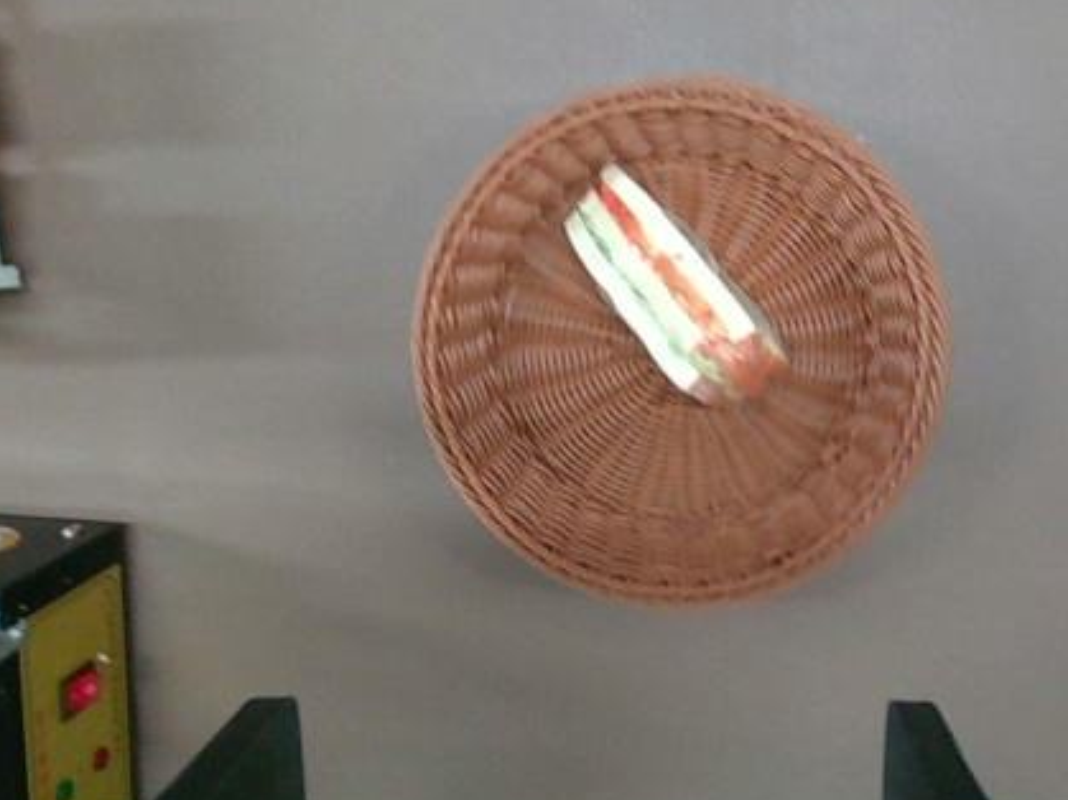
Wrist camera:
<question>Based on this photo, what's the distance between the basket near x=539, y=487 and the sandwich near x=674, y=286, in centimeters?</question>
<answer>17 cm</answer>
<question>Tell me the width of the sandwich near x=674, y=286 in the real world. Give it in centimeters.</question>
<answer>5 cm</answer>
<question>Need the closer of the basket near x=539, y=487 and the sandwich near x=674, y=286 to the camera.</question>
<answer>the sandwich</answer>
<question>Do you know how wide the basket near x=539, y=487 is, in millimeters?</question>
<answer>293 mm</answer>
